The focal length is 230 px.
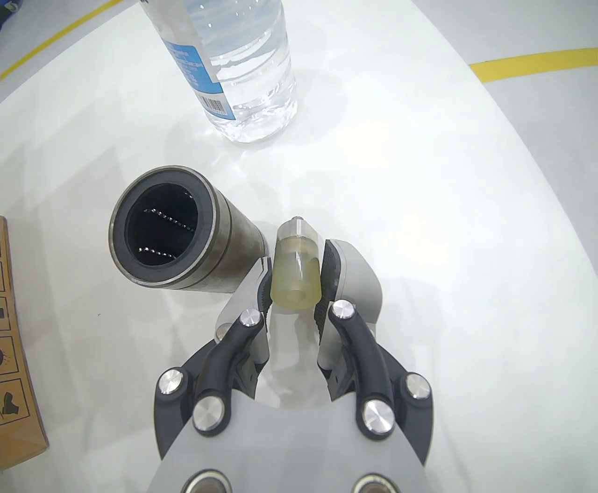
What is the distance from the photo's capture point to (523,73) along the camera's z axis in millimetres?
757

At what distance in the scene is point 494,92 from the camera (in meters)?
0.761

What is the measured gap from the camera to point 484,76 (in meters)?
0.779

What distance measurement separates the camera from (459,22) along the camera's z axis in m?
0.841

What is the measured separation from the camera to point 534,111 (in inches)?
28.45

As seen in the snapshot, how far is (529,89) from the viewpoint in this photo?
74.0cm

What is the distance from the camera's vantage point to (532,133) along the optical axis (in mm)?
710
